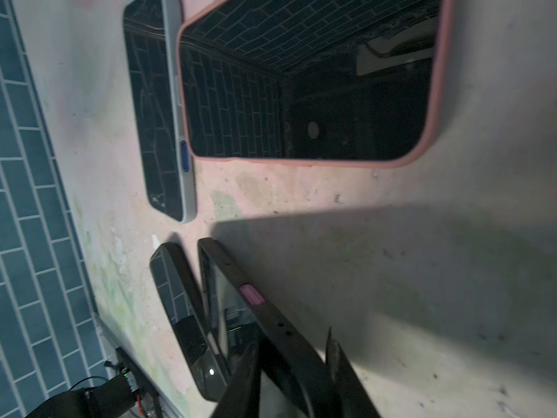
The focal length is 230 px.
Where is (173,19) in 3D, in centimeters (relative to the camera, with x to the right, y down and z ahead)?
(-6.6, -11.2, 15.7)

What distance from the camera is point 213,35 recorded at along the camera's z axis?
0.132 m

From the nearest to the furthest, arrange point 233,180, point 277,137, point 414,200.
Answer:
point 414,200, point 277,137, point 233,180

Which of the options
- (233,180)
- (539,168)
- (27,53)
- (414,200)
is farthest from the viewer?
(27,53)

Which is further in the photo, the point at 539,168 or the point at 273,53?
the point at 273,53

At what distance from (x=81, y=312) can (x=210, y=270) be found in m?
0.723

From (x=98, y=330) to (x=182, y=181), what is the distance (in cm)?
73.5

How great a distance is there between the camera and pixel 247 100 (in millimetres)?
125

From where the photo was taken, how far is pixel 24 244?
0.575 m

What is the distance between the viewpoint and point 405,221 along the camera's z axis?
0.092 metres

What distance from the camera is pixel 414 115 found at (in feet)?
0.244

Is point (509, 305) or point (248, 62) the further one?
point (248, 62)

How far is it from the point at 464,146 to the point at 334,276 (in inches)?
2.96

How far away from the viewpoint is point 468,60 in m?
0.072

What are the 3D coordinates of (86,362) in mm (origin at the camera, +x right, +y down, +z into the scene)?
(-527, 396, 656)

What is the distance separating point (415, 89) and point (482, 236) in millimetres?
51

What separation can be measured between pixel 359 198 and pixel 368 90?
0.040 metres

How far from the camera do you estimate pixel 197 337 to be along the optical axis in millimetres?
222

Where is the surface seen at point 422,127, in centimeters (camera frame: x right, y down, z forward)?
(4.6, -2.4, 7.4)

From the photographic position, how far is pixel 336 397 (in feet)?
0.230

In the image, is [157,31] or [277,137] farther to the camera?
[157,31]

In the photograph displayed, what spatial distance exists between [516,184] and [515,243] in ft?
0.058

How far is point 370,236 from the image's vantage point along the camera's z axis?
103mm
